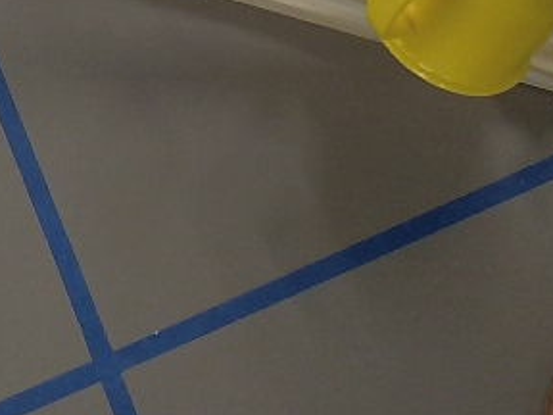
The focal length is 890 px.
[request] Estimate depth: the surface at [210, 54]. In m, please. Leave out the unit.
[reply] 0.447
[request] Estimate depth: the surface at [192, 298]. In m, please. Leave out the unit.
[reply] 0.436
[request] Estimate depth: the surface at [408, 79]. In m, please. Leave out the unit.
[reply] 0.448
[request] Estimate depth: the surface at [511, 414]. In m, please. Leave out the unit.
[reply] 0.433
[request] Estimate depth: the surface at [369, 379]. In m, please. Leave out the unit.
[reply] 0.434
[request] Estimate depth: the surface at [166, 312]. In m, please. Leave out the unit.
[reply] 0.436
